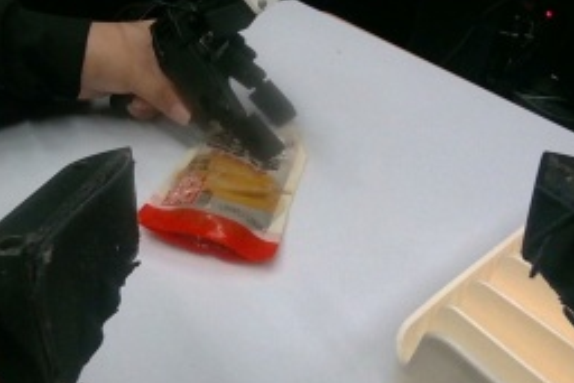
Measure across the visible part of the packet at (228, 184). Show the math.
Real span ≈ 8.7 cm
Endpoints: (178, 169), (289, 204)
Span in pixels = √((289 − 178)² + (204 − 169)²) = 116 px
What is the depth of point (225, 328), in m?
0.268
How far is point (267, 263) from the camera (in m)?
0.310
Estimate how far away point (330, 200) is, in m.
0.367
